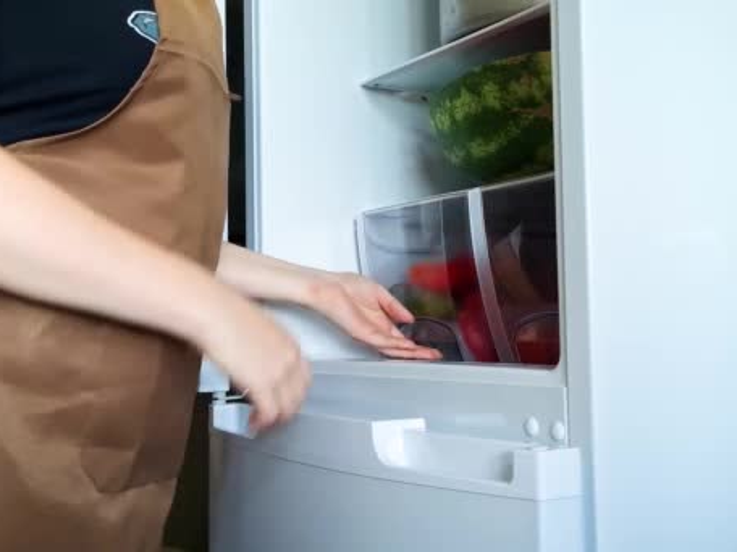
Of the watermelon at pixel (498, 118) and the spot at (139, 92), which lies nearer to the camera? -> The spot at (139, 92)
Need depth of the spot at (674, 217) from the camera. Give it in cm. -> 163 cm
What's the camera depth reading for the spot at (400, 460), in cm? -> 172 cm
